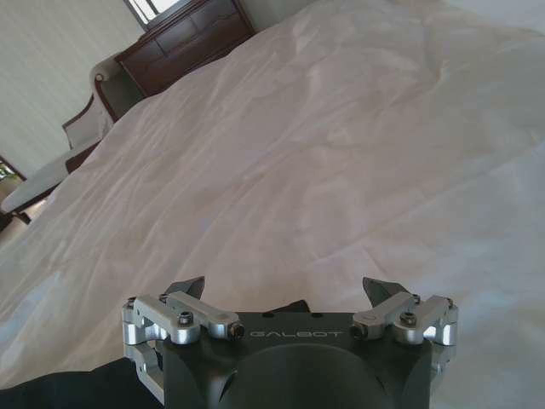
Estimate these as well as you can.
Query: How far is point <507, 83> from where the picture was taken? Tell me briefly.
Result: 0.33 metres or so.
Query: Depth check: which is nearer the camera, point <47, 144> or point <335, 218>? Answer in a sentence.
Result: The closer one is point <335, 218>.
Query: What's the camera's distance to point <103, 98>? Tell me briefly.
Result: 2.70 metres.
Query: Of point <83, 103> and point <226, 15>, which is a longer way from the camera? Answer in a sentence.
Result: Point <83, 103> is deeper.
Query: Estimate how far from the lens point <237, 42> is. Tell me briefly.
Result: Roughly 2.69 metres from the viewpoint.
Query: Distance between point <237, 42> and point <226, 15> please
Tell me briefly.
Result: 0.20 metres
